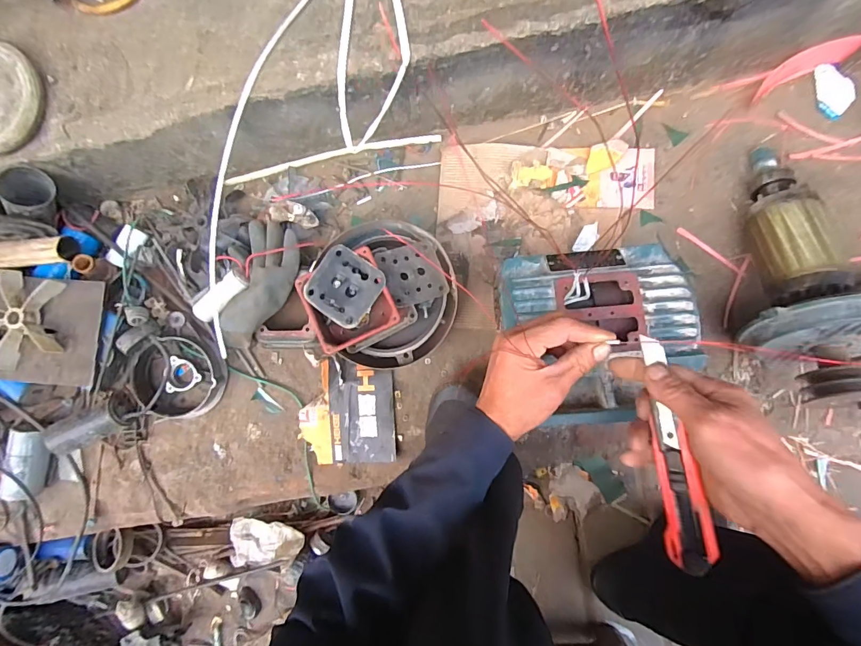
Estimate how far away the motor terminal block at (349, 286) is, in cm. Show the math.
Edge pixels: (363, 257), (323, 315)
True size parallel to the image plane ≈ 8.8 cm
Size in pixels = sqrt((363 - 323)^2 + (315 - 257)^2) = 70 px
Focal length ≈ 420 px
Depth = focal length * true size / size in pixels = 420 * 8.8 / 70 = 52.8 cm
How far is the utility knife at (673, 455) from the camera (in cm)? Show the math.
Edge pixels: (652, 339), (698, 576)
True size parallel to the image plane ≈ 20.1 cm
Size in pixels = sqrt((698 - 652)^2 + (576 - 339)^2) = 241 px
Depth = focal length * true size / size in pixels = 420 * 20.1 / 241 = 35.0 cm
